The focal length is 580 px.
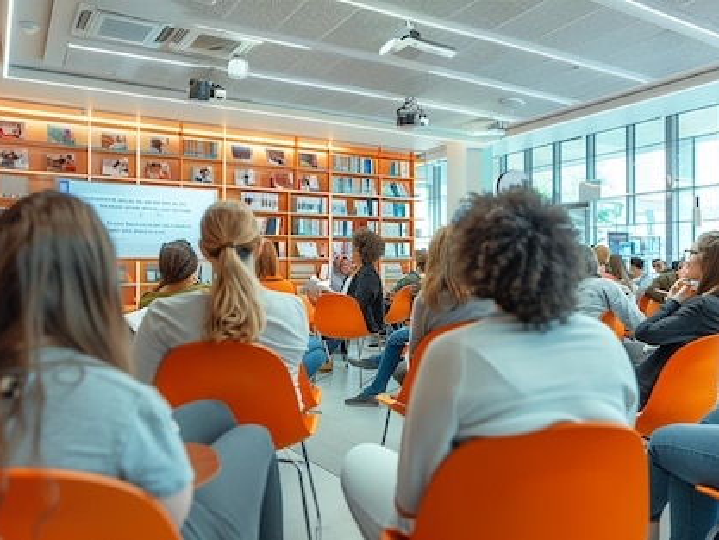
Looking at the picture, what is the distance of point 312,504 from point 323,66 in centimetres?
513

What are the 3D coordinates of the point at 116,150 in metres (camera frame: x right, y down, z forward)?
(-3.21, -1.57, 7.65)

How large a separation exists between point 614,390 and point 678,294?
1788 millimetres

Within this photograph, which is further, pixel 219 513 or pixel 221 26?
pixel 221 26

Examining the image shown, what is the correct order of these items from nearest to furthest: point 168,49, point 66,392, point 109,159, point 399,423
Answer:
point 66,392
point 399,423
point 168,49
point 109,159

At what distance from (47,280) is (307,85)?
6.57 metres

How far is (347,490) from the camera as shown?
4.51 ft

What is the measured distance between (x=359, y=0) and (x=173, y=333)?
394 cm

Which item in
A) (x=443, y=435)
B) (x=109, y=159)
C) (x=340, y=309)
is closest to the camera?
(x=443, y=435)

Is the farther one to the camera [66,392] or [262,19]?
[262,19]

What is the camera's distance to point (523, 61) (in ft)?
20.8

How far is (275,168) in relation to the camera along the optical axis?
896cm

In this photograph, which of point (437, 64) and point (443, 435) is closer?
point (443, 435)

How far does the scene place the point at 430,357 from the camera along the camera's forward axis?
3.45ft

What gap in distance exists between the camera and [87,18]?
501cm

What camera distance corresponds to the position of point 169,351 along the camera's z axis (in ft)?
6.20

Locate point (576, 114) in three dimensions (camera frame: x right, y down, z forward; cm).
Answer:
(314, -224, 830)

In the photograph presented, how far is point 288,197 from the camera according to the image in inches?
353

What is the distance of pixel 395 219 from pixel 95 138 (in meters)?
4.85

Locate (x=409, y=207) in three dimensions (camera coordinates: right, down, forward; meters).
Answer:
(0.89, -1.10, 10.24)

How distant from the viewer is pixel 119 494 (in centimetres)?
75

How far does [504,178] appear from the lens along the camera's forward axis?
23.3 ft

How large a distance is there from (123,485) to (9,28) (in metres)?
5.53
